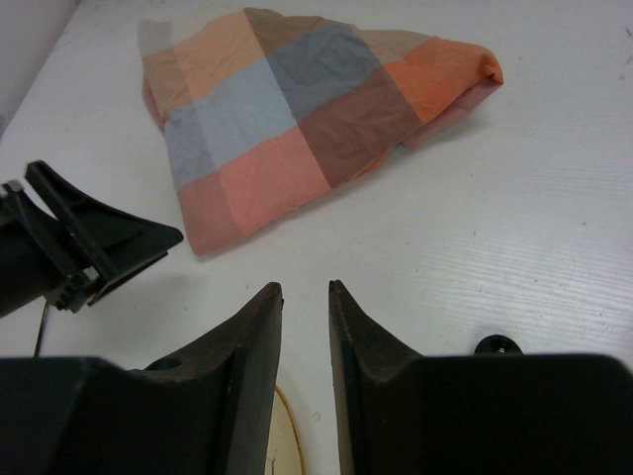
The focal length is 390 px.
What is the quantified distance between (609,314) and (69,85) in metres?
0.762

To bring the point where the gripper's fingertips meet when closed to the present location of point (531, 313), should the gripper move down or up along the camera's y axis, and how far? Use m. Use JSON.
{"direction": "down", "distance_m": 0.040}

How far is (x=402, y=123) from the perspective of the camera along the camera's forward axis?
14.37 inches

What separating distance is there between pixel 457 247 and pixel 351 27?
27.1 centimetres

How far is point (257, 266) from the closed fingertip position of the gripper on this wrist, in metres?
0.259

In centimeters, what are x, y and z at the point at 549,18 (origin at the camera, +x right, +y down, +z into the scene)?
(24.2, -23.2, 40.4)

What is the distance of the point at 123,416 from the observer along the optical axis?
4.0 centimetres

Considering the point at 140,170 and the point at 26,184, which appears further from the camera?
the point at 26,184

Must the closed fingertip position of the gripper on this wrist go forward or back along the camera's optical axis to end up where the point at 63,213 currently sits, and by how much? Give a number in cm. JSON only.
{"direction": "forward", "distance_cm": 12.4}

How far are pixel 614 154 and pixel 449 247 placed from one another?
164 millimetres

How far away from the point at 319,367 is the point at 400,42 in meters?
0.336

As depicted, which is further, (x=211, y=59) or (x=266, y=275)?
(x=211, y=59)

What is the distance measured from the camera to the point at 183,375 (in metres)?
0.064

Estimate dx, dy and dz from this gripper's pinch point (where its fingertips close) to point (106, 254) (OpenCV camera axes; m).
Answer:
(-0.148, -0.009, 0.131)

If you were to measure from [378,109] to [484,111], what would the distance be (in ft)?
0.355

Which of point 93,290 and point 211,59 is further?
point 211,59

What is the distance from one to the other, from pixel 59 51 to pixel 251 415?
80.0cm

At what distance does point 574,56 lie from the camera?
0.381 metres

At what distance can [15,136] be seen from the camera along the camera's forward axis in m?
0.611

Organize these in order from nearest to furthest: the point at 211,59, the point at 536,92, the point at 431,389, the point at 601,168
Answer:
1. the point at 431,389
2. the point at 601,168
3. the point at 536,92
4. the point at 211,59

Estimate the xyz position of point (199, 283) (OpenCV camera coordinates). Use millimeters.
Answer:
(-126, 46, 415)

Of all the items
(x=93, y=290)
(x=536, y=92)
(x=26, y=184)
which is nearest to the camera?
(x=93, y=290)

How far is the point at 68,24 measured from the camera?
26.98 inches

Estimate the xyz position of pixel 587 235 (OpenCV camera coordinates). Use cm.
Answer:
(22.4, -0.4, 32.1)

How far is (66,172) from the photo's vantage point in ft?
1.783

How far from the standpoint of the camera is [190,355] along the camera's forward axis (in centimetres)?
8.1

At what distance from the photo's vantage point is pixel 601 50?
375 millimetres
